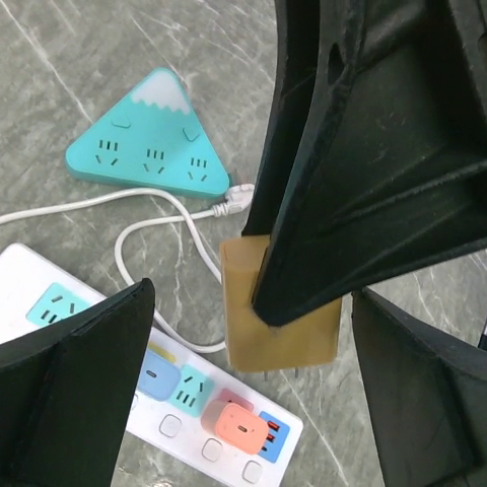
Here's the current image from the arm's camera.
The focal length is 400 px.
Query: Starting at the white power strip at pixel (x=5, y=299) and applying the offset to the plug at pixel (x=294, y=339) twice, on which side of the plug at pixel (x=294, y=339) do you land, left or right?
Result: right
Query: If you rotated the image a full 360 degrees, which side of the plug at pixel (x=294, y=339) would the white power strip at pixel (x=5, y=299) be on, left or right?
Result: left
